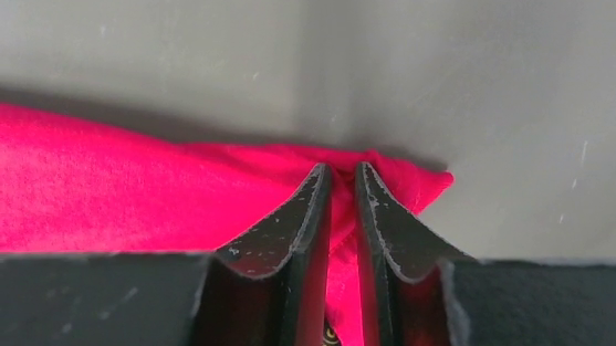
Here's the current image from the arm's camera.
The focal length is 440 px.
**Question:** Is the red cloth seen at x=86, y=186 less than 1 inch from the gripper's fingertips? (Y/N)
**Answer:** N.

